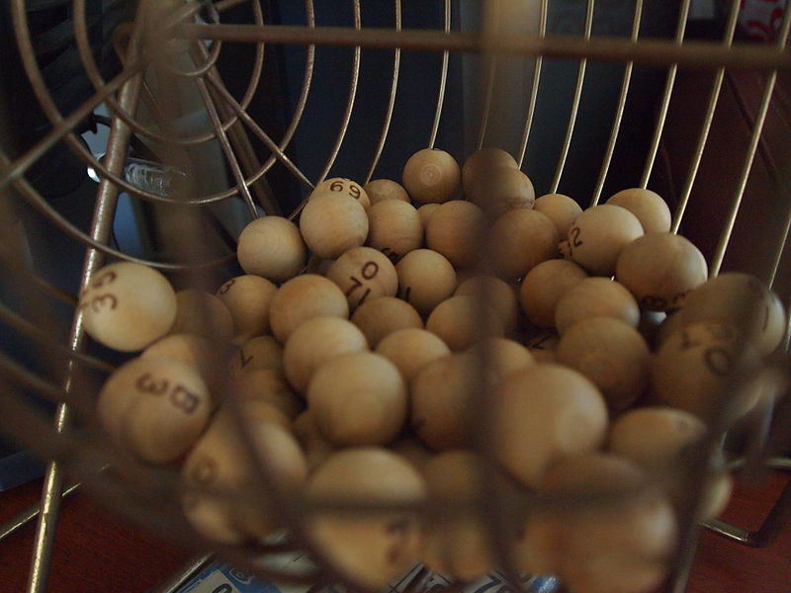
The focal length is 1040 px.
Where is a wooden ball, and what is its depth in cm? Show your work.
Location: (237, 479)
Opposite edges: (202, 534), (277, 424)
Size in the image = √((277 − 202)² + (534 − 424)²) = 133 px
Actual size ≈ 2.2 cm
Depth = focal length × actual size / size in the image = 1040 × 2.2 / 133 = 17.2 cm
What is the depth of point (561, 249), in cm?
24.2
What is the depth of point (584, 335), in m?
0.19
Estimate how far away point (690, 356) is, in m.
0.18
